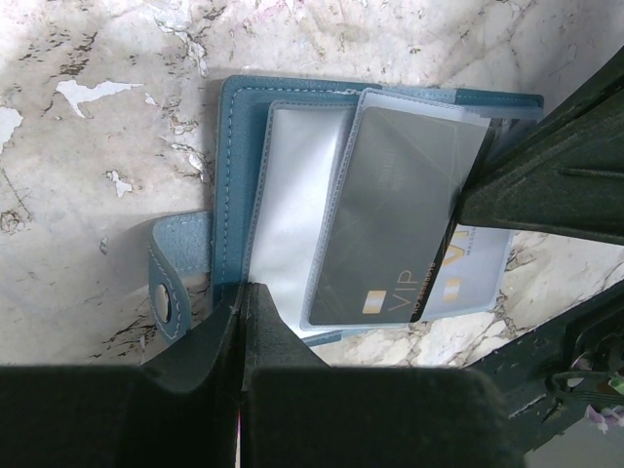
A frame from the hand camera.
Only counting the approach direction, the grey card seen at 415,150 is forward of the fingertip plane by 4 centimeters.
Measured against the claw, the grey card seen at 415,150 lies right.
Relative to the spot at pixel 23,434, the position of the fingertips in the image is higher.
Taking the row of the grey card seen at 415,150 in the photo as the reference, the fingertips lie below it.
